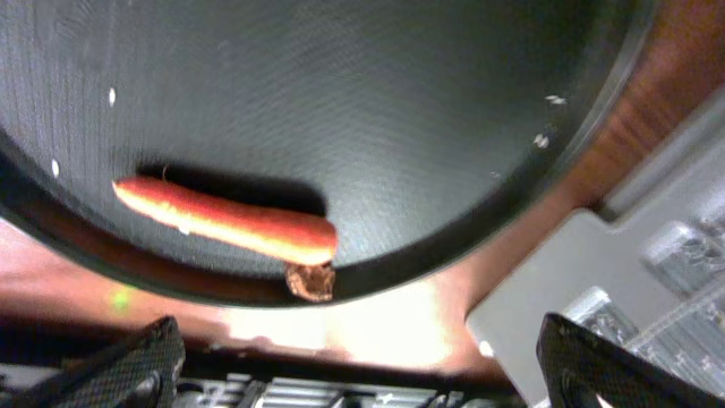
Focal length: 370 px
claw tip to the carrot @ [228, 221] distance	15.3 centimetres
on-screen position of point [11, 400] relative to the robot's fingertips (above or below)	below
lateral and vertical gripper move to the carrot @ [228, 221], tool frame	left: 8.1 centimetres; down: 3.5 centimetres
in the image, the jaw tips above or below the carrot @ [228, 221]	below
